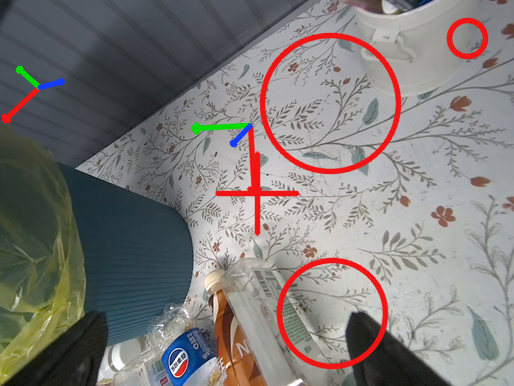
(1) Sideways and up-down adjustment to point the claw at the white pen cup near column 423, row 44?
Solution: Needs 0.165 m right and 0.092 m up to point at the white pen cup near column 423, row 44.
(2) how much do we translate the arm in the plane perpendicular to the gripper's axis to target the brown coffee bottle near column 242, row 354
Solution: The move is 0.018 m right and 0.171 m down.
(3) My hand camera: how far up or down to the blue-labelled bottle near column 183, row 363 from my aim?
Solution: That's 0.216 m down, gripper frame.
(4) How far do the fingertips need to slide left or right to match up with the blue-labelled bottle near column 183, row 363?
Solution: About 0.049 m left.
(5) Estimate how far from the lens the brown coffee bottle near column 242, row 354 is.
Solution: The depth is 0.253 m.
